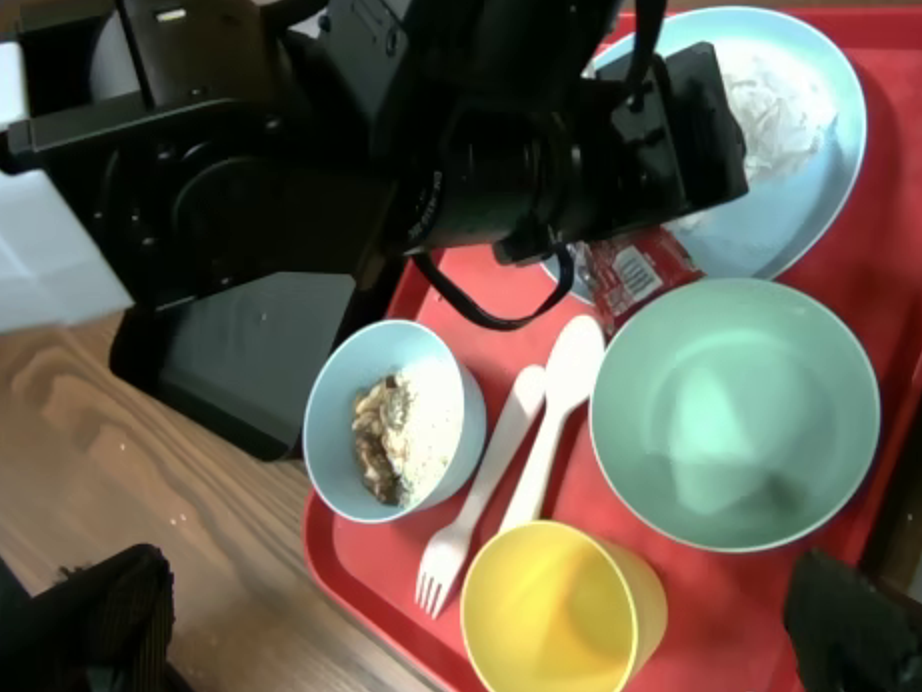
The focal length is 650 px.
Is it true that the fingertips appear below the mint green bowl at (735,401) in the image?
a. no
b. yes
b
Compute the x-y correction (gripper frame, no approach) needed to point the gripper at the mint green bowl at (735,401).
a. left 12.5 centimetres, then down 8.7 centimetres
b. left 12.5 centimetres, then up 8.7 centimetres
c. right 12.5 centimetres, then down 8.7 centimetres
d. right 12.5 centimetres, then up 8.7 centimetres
c
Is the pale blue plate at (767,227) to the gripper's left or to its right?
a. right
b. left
a
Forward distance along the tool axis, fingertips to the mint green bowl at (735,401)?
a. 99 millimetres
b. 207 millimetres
b
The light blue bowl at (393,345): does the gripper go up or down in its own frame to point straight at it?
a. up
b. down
b
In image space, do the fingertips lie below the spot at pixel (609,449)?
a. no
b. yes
b
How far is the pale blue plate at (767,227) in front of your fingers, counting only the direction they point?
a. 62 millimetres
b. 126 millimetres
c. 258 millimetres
c
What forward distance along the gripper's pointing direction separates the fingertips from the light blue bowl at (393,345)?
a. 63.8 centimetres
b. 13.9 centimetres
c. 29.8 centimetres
c
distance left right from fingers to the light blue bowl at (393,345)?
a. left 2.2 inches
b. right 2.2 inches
a
